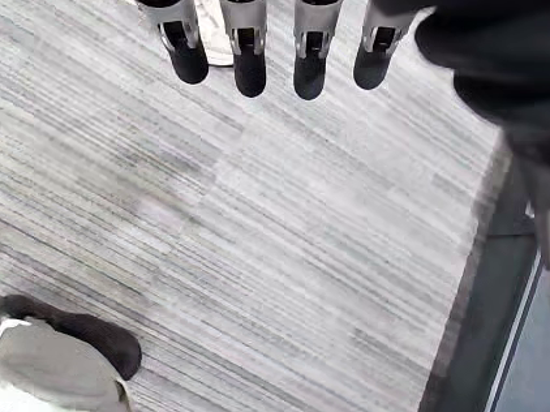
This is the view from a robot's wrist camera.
farther from camera (point [125, 108] vs point [434, 236]) = point [434, 236]
the floor at [258, 236] camera range = 61 centimetres
the floor at [258, 236]–point [125, 108] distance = 27 centimetres
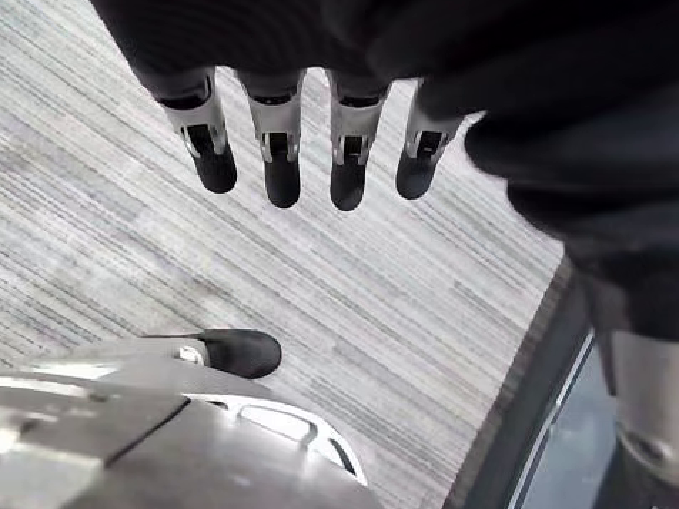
farther from camera (point [129, 187] vs point [525, 235]) = point [525, 235]
the striped grey floor at [6, 233] camera range = 53 centimetres
the striped grey floor at [6, 233]–point [167, 314] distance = 21 centimetres
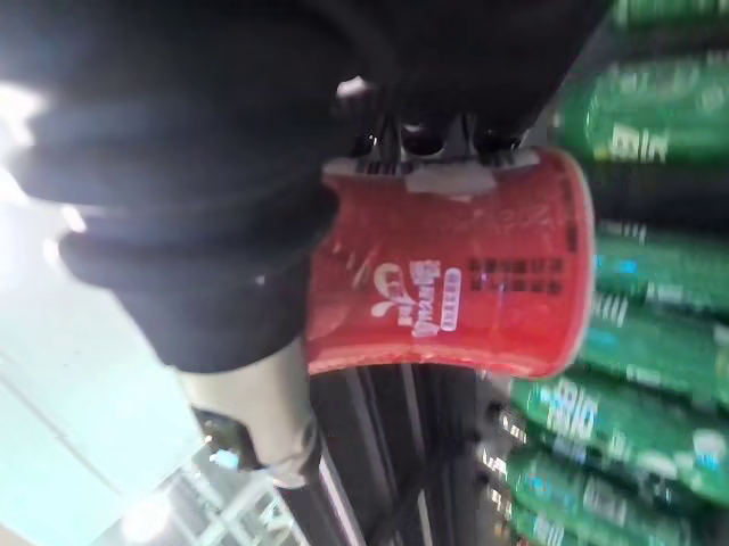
farther from camera (the red tub at [455, 273] vs point [429, 132]) = point [429, 132]
point [212, 428] camera range = 8 centimetres
point [429, 132]–the red tub at [455, 273] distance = 7 centimetres
